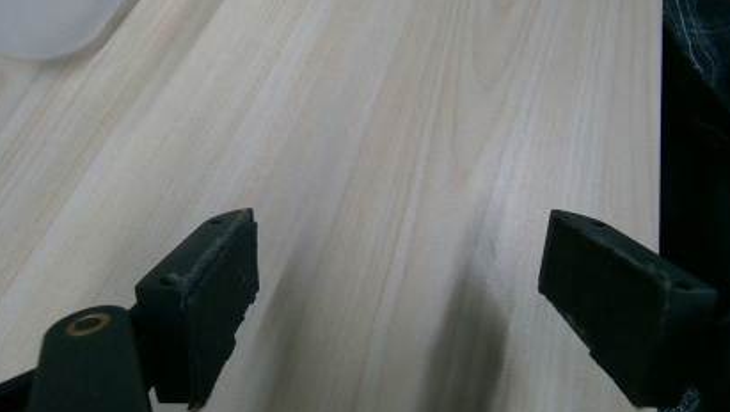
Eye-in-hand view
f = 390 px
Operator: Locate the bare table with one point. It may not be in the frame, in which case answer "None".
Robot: (416, 128)
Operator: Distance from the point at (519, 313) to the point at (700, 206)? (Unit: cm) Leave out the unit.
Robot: 10.6
